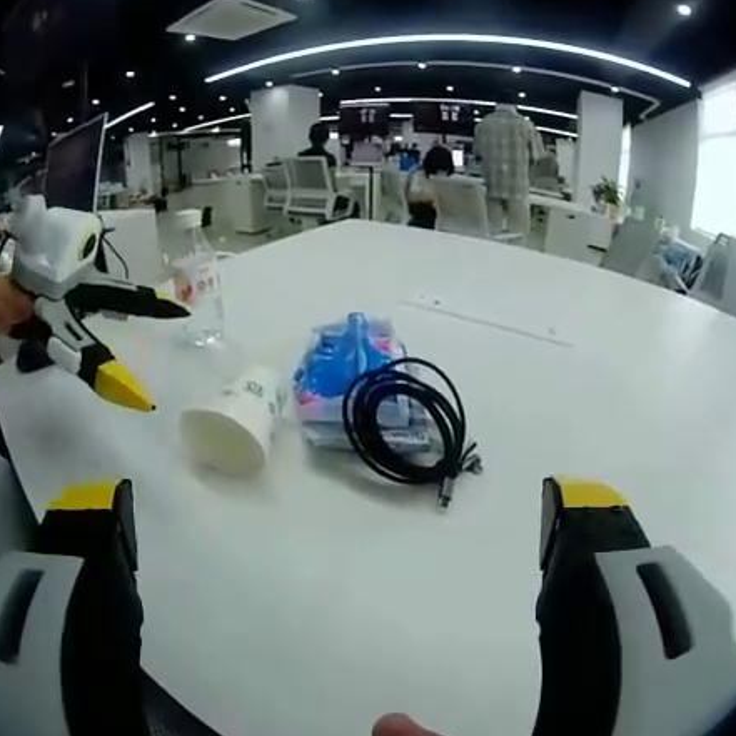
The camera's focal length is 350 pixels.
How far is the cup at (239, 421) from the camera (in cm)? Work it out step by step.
Actual size ≈ 6.2 cm
Opposite edges: (220, 393), (265, 460)
Apparent size = √((265 - 220)² + (460 - 393)²) = 81 px
Depth = focal length · actual size / apparent size = 350 · 6.2 / 81 = 26.8 cm
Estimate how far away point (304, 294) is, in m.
0.604
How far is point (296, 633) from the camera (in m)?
0.152
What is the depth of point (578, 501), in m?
0.074
